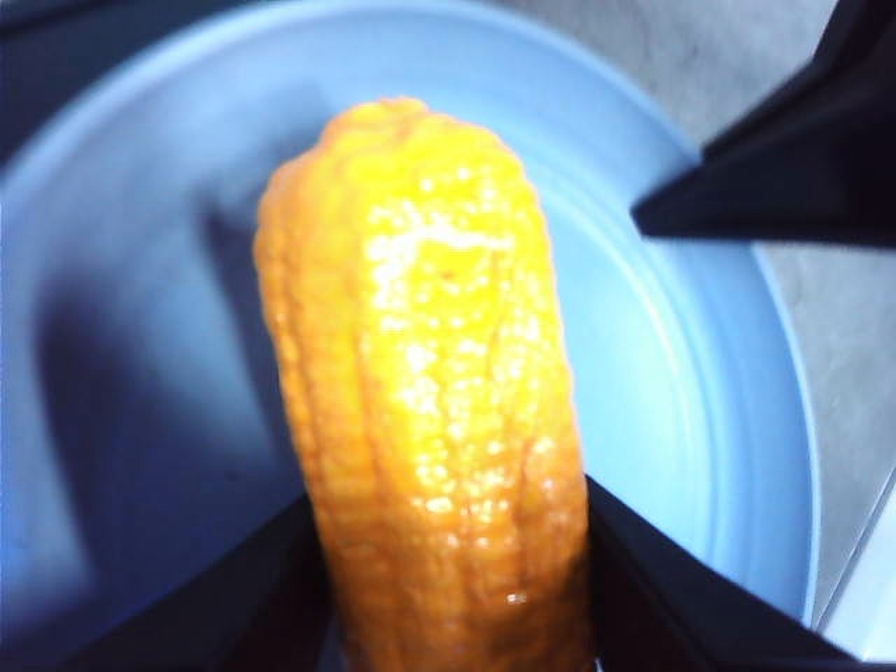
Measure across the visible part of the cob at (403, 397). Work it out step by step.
Real size ≈ 4.3 cm
Edge pixels: (289, 415), (568, 373)
Size in pixels = √((568 − 289)² + (415 − 373)²) = 282 px
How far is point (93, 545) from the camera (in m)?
0.138
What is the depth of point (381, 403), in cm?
8.7
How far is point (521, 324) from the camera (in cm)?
9.2
